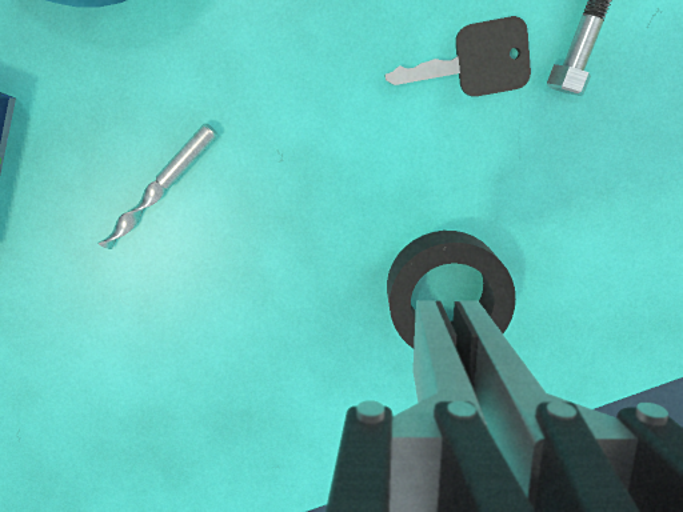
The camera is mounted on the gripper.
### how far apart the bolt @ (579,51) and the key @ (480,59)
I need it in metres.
The actual distance between the bolt @ (579,51) and the key @ (480,59) is close to 0.034 m.

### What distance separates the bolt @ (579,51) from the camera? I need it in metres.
The estimated depth of the bolt @ (579,51) from the camera is 0.194 m.

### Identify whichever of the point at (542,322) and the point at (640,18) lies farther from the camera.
Checking the point at (542,322) against the point at (640,18), the farther from the camera turns out to be the point at (542,322).

